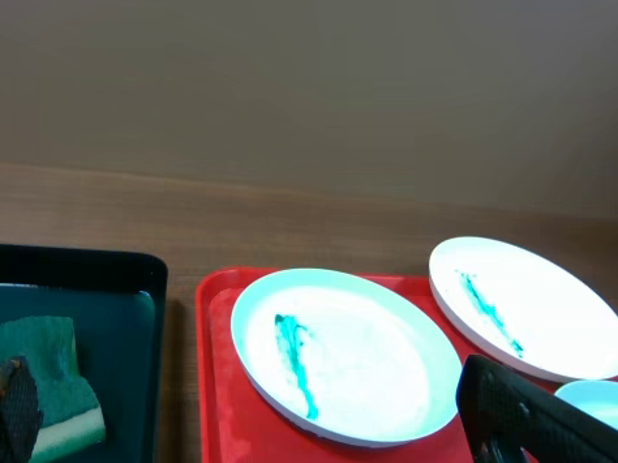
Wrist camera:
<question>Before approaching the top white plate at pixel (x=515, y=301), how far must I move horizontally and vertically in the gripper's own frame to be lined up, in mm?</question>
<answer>right 280 millimeters, down 189 millimeters</answer>
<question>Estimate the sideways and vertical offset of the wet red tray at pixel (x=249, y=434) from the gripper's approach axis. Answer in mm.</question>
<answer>right 1 millimeter, down 167 millimeters</answer>
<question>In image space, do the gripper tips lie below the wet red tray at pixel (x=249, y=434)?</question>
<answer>no</answer>
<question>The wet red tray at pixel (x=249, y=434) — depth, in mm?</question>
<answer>about 272 millimeters</answer>
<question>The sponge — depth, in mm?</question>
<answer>about 275 millimeters</answer>
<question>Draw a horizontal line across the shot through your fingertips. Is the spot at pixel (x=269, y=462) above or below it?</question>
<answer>below</answer>
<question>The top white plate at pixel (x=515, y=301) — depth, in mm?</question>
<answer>about 439 millimeters</answer>
